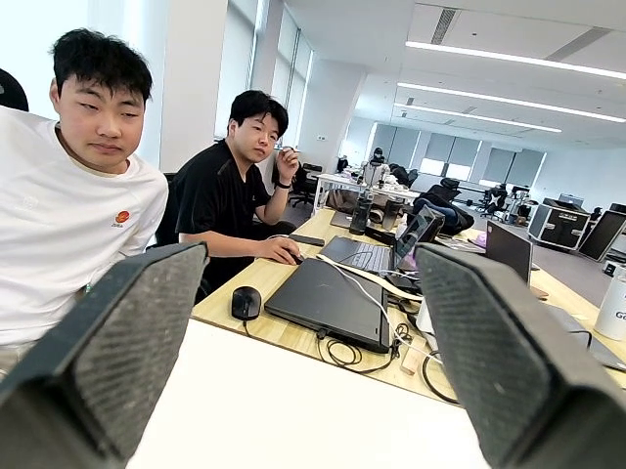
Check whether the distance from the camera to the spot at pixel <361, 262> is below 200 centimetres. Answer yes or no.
Yes

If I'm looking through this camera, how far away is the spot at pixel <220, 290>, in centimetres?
Maybe 71.4 centimetres.

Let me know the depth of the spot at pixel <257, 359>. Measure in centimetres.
The camera is 50.8 centimetres from the spot at pixel <257, 359>.

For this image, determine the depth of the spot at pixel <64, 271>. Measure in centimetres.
63.9 centimetres or so.

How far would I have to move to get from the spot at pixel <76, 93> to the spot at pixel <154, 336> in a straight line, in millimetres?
About 653 millimetres apart.

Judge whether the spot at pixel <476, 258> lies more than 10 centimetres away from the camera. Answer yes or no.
No

